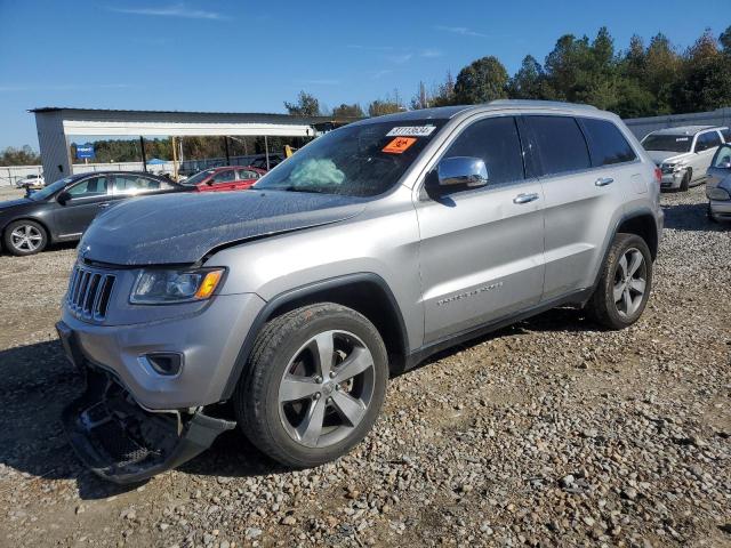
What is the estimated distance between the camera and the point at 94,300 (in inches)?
112

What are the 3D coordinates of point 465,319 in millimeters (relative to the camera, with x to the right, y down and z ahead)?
(620, 280, 3568)

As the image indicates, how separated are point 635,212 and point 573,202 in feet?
2.90

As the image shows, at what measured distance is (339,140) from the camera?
4133mm

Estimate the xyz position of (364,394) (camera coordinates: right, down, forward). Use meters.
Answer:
(0.00, 0.65, 3.12)

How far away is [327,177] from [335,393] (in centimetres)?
148

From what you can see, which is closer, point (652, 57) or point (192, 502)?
point (192, 502)

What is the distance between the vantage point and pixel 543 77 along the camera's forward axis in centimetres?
5650

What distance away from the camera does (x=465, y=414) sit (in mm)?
3521

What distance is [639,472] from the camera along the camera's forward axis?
2818 millimetres

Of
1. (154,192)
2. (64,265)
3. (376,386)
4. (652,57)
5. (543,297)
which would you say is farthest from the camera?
(652,57)

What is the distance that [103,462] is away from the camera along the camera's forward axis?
2.79 metres

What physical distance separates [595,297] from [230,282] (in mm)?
3227

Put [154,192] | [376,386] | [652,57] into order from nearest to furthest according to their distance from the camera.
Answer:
[376,386] < [154,192] < [652,57]

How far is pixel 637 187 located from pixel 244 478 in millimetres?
3844

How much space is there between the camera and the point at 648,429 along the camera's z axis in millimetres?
3230

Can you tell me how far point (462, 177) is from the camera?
10.8 feet

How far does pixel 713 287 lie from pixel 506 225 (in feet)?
12.5

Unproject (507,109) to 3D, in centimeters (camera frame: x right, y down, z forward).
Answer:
(100, -116, 404)

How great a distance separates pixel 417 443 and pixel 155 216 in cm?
188

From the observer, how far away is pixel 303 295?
9.25 feet

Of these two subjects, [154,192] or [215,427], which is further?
[154,192]

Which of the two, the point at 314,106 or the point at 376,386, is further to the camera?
the point at 314,106
